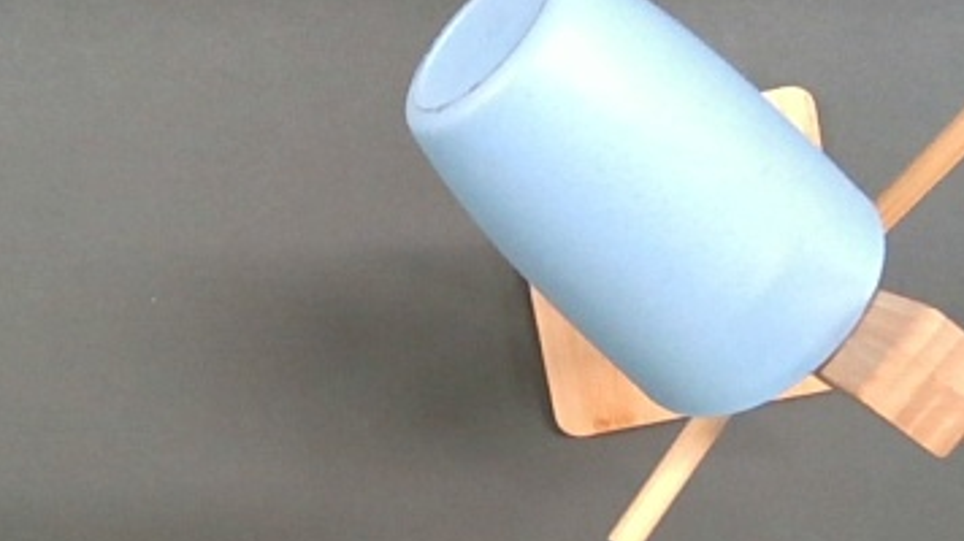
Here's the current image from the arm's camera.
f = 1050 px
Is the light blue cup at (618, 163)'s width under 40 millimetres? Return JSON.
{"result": false}
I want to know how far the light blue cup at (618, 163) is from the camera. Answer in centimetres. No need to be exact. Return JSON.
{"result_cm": 23}
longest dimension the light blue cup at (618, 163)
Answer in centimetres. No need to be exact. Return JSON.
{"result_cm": 12}
